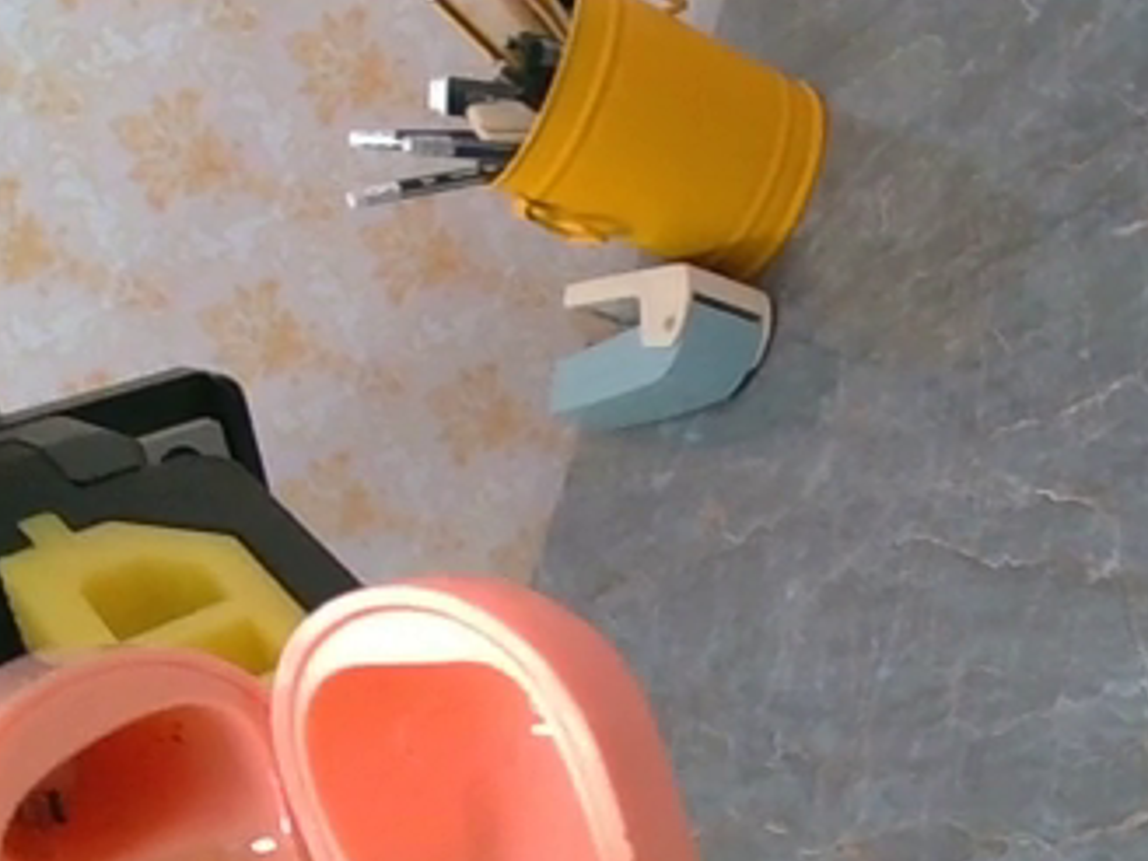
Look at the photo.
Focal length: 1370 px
<question>Panning which way, left or right, would carry the coral-pink charging case @ (134, 827) out of view before it ever reaches the centre?</question>
<answer>Right.</answer>
<question>Would pulling the coral-pink charging case @ (134, 827) to the left bring it closer to the centre of the photo?</question>
<answer>No.</answer>
